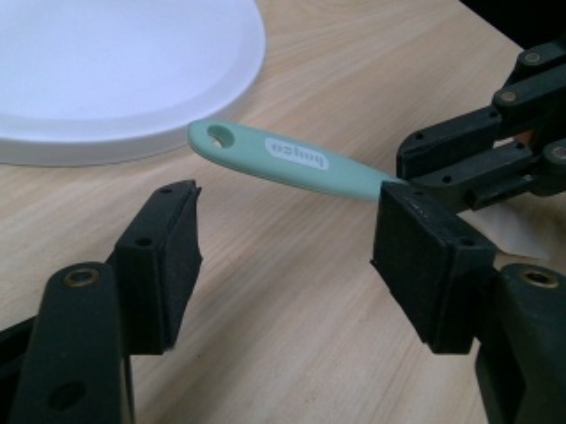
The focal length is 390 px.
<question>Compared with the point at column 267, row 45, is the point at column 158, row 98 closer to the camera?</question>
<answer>yes</answer>
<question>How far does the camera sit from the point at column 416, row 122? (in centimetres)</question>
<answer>About 24.4 cm from the camera.</answer>
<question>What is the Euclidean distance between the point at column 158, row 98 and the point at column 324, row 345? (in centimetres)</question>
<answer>I get 11.7 cm.</answer>
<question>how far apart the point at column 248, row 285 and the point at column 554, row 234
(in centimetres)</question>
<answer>Looks like 19.9 cm.</answer>
